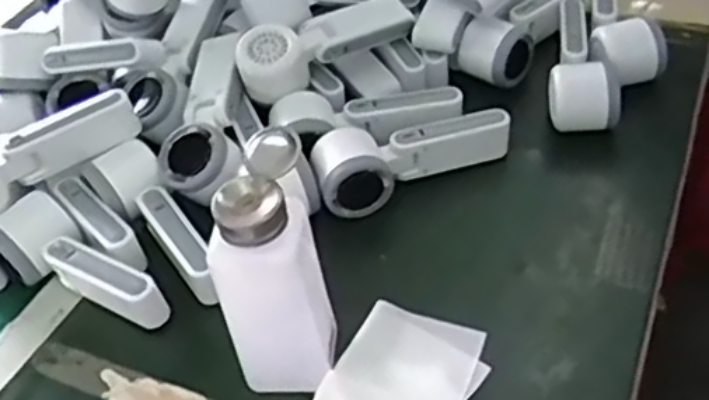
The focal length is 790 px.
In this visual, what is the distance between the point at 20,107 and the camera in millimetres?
731

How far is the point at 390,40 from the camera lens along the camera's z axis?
29.27 inches

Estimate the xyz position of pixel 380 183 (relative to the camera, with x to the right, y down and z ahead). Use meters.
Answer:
(0.021, -0.014, 0.637)

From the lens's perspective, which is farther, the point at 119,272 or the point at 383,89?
the point at 383,89

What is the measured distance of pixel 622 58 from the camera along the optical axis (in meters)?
0.70

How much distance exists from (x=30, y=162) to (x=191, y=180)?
0.421 ft

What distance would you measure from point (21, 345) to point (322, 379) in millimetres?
232

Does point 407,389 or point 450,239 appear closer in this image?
point 407,389

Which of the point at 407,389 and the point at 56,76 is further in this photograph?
the point at 56,76

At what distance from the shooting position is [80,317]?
0.61 metres

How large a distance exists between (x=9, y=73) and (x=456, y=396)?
1.638 ft

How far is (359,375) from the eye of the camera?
0.53m

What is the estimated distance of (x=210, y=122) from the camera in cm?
66.3

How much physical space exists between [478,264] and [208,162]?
0.752 feet

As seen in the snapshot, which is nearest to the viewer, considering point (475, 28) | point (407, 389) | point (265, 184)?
point (265, 184)

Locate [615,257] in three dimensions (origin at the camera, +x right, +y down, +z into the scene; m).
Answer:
(0.198, 0.044, 0.589)

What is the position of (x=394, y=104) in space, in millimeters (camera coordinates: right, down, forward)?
(35, -84, 686)

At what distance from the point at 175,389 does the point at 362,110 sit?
272 mm

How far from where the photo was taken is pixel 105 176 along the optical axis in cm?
65.9

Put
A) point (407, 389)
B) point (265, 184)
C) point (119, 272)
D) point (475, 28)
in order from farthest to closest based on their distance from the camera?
point (475, 28), point (119, 272), point (407, 389), point (265, 184)

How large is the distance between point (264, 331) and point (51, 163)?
260 mm

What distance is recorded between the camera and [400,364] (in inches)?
21.19

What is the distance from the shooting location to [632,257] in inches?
23.08
